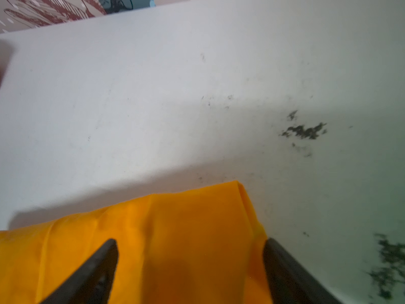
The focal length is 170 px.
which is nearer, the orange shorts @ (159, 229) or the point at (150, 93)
orange shorts @ (159, 229)
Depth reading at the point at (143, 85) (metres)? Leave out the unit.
0.185
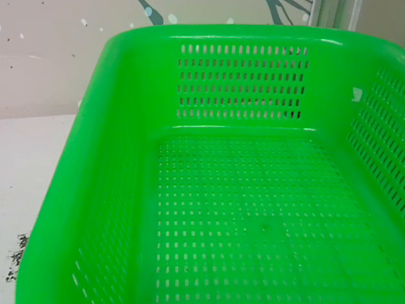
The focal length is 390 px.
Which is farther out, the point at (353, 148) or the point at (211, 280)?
point at (353, 148)
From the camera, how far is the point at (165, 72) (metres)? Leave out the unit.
0.371
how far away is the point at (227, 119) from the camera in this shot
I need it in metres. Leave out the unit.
0.403
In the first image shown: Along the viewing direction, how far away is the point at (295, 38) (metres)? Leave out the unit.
0.154
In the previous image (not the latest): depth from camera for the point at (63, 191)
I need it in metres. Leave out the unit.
0.179
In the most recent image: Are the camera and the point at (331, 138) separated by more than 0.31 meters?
Yes
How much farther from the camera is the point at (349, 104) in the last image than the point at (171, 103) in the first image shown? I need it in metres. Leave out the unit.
0.221
